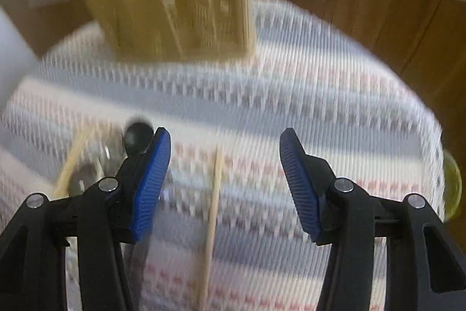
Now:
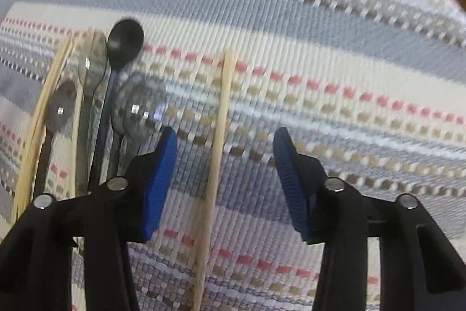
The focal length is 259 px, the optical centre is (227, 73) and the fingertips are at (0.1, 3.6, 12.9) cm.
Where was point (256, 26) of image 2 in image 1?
[240, 128]
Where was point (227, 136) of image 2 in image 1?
[219, 209]
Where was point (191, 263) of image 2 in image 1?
[193, 301]
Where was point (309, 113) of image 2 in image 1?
[279, 193]
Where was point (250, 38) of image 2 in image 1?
[235, 136]
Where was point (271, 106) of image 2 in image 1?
[250, 189]
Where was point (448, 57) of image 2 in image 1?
[394, 139]
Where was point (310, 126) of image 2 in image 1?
[279, 202]
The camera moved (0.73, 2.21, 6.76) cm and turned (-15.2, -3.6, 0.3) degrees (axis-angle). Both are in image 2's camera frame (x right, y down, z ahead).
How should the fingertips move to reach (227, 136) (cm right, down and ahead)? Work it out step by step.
Same point in image 1: (219, 209)
Lens distortion: too large to triangulate
Estimated depth ≈ 17.0 cm
Right of the camera = (x − centre x) × depth ÷ focal length = (227 − 227) × 17.0 ÷ 259 = 0.0 cm
Down from the camera = (y − centre y) × depth ÷ focal length = (136 − 73) × 17.0 ÷ 259 = 4.1 cm
From the fingertips = (right, down, depth) − fingertips = (0.0, 4.1, 17.0) − (0.1, 3.6, 12.9) = (-0.1, 0.5, 4.1) cm
Would the fingertips close on that exact spot? no
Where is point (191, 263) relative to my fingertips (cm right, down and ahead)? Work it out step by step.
Same point in image 1: (193, 301)
Lens distortion: too large to triangulate
Estimated depth ≈ 13.9 cm
Right of the camera ≈ -2.5 cm
Down from the camera ≈ 12.8 cm
From the fingertips = (right, down, depth) − fingertips = (-2.5, 12.8, 13.9) − (0.1, 3.6, 12.9) = (-2.6, 9.2, 1.0) cm
Would the fingertips close on that exact spot? no
